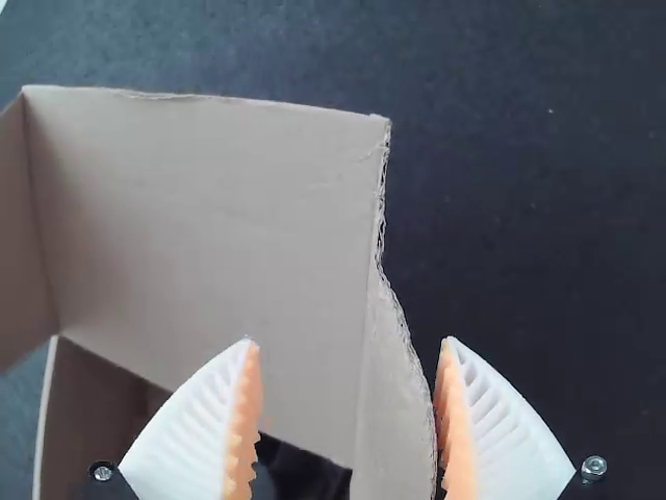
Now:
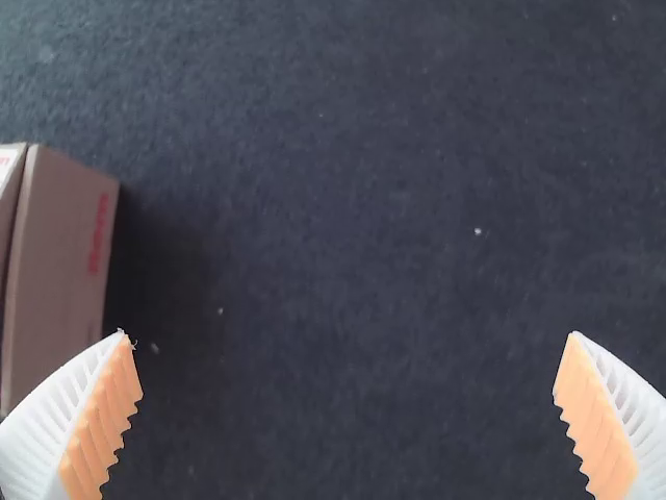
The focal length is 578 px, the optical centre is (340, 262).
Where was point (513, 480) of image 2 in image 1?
out of view
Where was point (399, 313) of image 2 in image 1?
out of view
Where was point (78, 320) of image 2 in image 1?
out of view
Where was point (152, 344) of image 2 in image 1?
out of view
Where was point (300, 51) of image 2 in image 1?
[638, 332]
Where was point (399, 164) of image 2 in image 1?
out of view
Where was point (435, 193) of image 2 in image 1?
out of view
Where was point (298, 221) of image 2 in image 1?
out of view
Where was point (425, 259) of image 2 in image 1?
out of view
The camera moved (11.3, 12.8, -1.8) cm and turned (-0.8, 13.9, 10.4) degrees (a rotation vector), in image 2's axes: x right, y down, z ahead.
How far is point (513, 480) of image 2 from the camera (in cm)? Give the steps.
Match in image 1: out of view, so can't triangulate
Depth by eye ≈ 26.4 cm
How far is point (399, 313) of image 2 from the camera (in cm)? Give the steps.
Match in image 1: out of view, so can't triangulate
Depth by eye ≈ 28.1 cm
